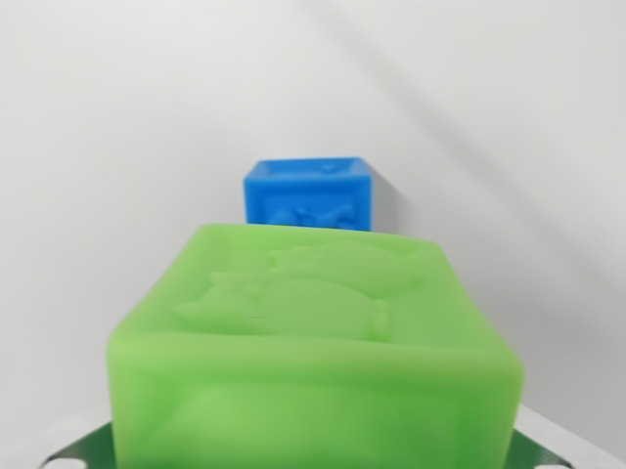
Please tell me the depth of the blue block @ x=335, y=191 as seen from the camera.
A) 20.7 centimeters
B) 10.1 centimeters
A) 20.7 centimeters
